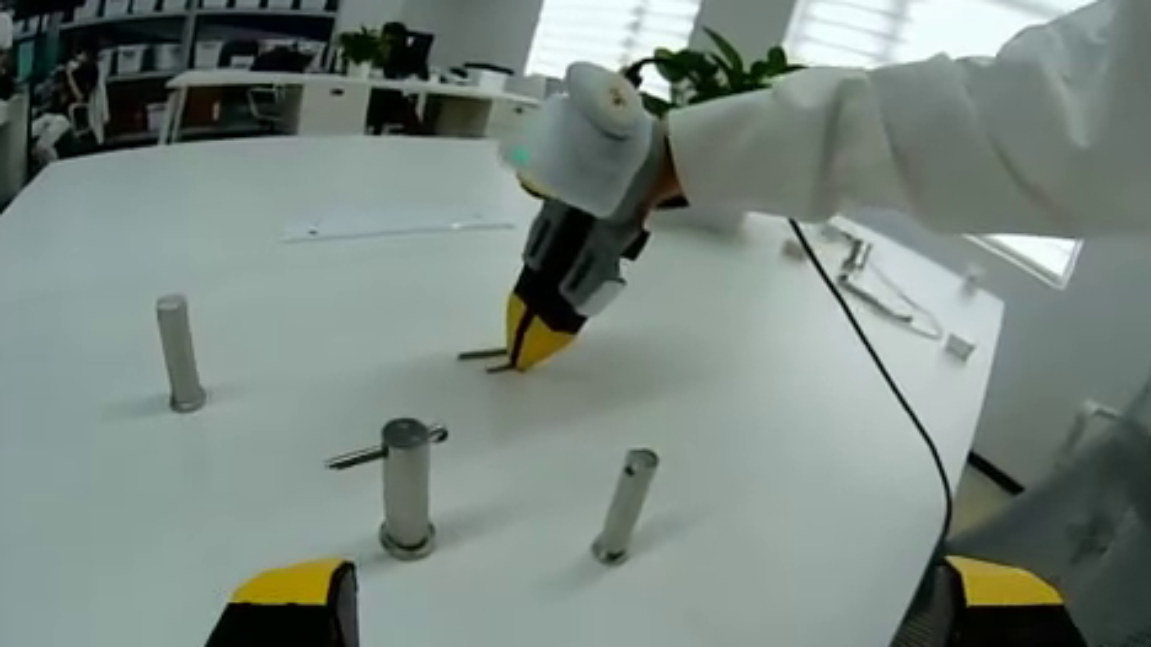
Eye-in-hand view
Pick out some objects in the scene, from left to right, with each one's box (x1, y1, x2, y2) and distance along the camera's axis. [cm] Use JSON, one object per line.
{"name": "white desk", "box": [162, 69, 541, 143], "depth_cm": 215.5}
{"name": "green potted plant", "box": [337, 27, 381, 76], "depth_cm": 250.1}
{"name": "metal cylinder post", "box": [379, 418, 435, 561], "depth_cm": 19.5}
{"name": "metal cylinder post", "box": [593, 448, 659, 566], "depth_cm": 21.0}

